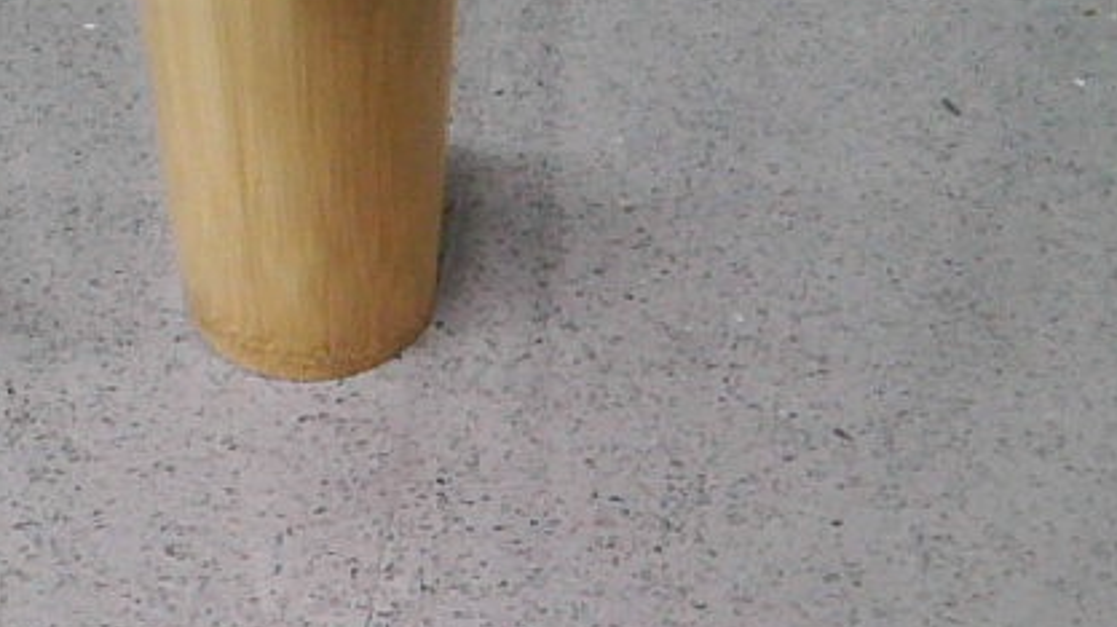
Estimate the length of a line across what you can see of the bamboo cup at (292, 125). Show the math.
True span: about 7.6 cm
Edge pixels: (159, 125), (445, 125)
Span in the image = 445 - 159 = 286 px
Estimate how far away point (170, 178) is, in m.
0.341
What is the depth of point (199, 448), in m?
0.374
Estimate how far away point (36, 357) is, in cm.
39.8
